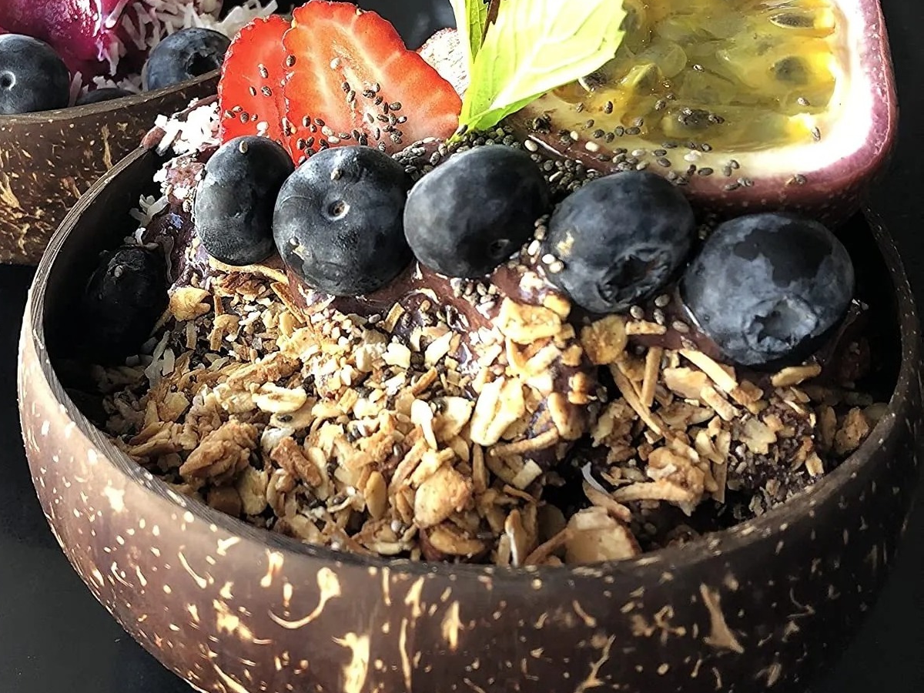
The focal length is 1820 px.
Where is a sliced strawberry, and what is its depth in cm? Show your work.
Location: (358, 83)
Opposite edges: (284, 46), (455, 127)
Span in the image = √((455 − 284)² + (127 − 46)²) = 189 px
True span ≈ 2.9 cm
Depth = focal length × true span ÷ span in the image = 1820 × 2.9 ÷ 189 = 27.9 cm
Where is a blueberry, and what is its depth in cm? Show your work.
Location: (768, 286)
Opposite edges: (687, 305), (852, 268)
Span in the image = √((852 − 687)² + (305 − 268)²) = 169 px
True span ≈ 2.2 cm
Depth = focal length × true span ÷ span in the image = 1820 × 2.2 ÷ 169 = 23.7 cm
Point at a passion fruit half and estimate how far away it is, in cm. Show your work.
Location: (736, 71)
Opposite edges: (514, 116), (888, 68)
Span in the image = √((888 − 514)² + (116 − 68)²) = 377 px
True span ≈ 5.5 cm
Depth = focal length × true span ÷ span in the image = 1820 × 5.5 ÷ 377 = 26.6 cm
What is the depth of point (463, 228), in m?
0.244
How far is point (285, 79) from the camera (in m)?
0.285
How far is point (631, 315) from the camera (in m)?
0.249
